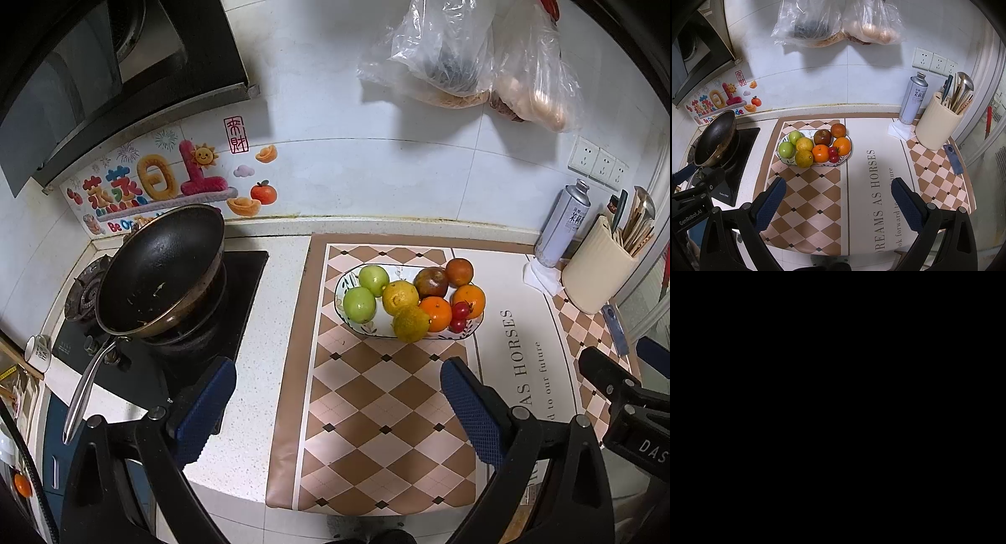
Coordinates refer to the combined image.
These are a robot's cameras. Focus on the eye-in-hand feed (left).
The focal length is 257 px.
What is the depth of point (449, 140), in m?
0.40
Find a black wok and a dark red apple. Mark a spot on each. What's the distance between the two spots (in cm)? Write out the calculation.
Black wok: at (161, 272), depth ≈ 46.6 cm
Dark red apple: at (431, 282), depth ≈ 42.0 cm
Offset across the image ≈ 54.4 cm
Depth offset = 46.6 - 42.0 = 4.6 cm
Total distance = √(offset across the image² + depth offset²) = √(54.4² + 4.6²) = 54.6 cm
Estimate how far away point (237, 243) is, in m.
0.60
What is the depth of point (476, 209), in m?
0.51
